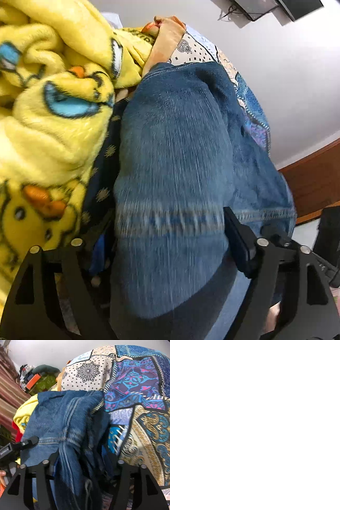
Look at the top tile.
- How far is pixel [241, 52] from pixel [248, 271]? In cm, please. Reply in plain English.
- In the real scene, pixel [241, 52] and pixel [248, 271] are separated by 132.7 cm, point to point.
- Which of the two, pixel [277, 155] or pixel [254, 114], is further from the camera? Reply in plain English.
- Of pixel [277, 155] and pixel [254, 114], the more distant from the viewpoint is pixel [277, 155].
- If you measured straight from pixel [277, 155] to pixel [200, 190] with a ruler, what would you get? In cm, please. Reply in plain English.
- distance from pixel [277, 155] to pixel [200, 190] is roughly 232.5 cm
